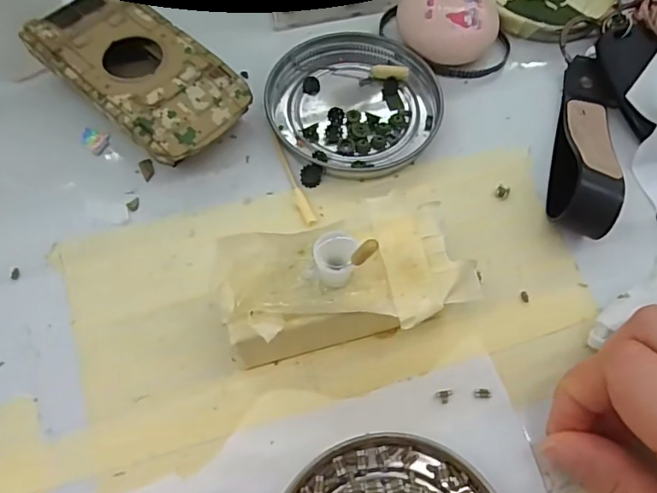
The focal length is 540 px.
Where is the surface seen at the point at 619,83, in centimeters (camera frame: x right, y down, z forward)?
(13.6, -7.6, 24.5)

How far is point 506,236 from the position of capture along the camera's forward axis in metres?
0.225

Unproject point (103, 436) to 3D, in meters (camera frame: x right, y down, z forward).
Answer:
(-0.077, 0.065, 0.193)

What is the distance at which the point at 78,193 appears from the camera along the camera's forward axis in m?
0.235

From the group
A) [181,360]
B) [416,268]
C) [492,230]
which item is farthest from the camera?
[492,230]

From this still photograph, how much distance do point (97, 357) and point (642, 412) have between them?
0.600 ft

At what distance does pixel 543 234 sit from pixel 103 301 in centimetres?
17.9

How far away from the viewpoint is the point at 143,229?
22.8 centimetres

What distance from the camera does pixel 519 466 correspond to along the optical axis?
0.183 metres

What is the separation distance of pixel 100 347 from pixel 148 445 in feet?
0.134

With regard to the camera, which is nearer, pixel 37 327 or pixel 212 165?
pixel 37 327

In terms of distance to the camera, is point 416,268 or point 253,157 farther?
point 253,157

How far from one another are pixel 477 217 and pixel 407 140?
4.8 centimetres

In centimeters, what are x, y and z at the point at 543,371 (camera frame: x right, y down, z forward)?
(8.2, 4.7, 20.2)

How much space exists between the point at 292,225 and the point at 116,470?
0.108 meters

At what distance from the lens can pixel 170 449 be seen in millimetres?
190

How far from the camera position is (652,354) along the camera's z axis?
16.0 centimetres

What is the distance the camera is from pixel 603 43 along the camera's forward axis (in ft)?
0.833

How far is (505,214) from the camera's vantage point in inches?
9.04

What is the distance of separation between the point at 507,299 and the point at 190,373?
124 millimetres

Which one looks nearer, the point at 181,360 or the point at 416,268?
the point at 416,268

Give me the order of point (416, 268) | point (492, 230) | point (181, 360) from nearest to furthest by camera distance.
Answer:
point (416, 268) → point (181, 360) → point (492, 230)

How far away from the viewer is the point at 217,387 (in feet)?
0.651
